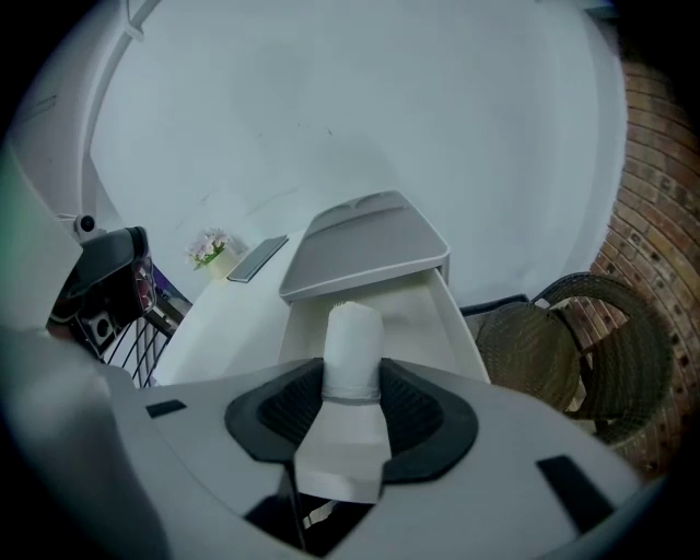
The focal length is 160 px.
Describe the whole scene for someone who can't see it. A wide-angle view looks past a gripper that is holding a white cylindrical object in front of a small drawer unit with a grey top. The unit sits on a white table with a small pot of flowers, against a pale wall. Woven chairs and a brick surface are on the right, and some dark equipment is on the left.
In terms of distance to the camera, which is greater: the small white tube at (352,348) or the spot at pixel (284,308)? Out of the small white tube at (352,348) and the spot at pixel (284,308), the one further from the camera is the spot at pixel (284,308).
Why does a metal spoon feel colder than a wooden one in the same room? Metal conducts heat away from your hand faster than wood does.
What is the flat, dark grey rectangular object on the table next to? A small pot of flowers
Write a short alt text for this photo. A gripper with black fingers holds a white cylindrical object over an open drawer on a white table.
